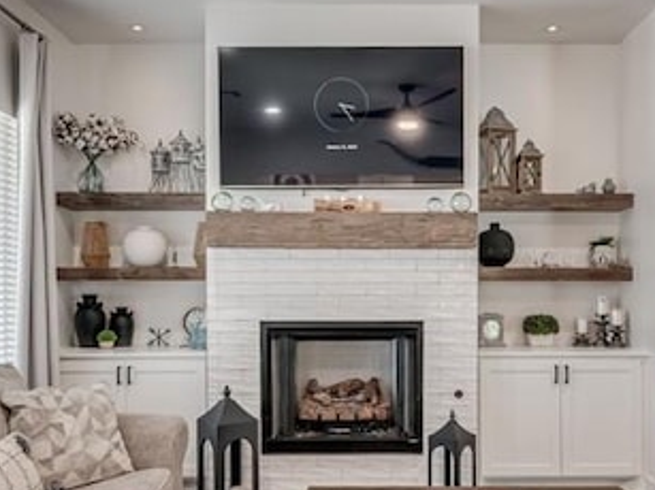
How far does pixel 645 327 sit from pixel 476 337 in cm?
107

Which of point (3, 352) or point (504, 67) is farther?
point (504, 67)

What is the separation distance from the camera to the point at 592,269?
4.76 metres

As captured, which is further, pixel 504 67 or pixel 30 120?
pixel 504 67

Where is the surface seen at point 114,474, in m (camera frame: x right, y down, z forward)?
(-0.89, 0.96, 2.97)

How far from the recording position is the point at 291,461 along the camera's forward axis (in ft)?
14.2

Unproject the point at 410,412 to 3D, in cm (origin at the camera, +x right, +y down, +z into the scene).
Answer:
(50, 102, 436)

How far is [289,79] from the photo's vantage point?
4458 millimetres

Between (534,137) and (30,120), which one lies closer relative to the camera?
(30,120)

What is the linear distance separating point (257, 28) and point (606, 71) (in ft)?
8.02

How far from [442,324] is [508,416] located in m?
0.72

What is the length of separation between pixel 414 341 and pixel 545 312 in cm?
117

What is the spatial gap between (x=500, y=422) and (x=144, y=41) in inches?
137

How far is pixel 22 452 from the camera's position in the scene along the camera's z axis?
2.69 m

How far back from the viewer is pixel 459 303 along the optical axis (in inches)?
174

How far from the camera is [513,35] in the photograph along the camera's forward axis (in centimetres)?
497

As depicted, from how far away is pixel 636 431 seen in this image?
4491 mm

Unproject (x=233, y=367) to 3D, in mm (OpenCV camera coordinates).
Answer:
(-569, 747, 4371)

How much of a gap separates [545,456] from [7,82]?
12.8ft

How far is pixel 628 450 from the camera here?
4.48 meters

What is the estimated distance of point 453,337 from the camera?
4.41 meters
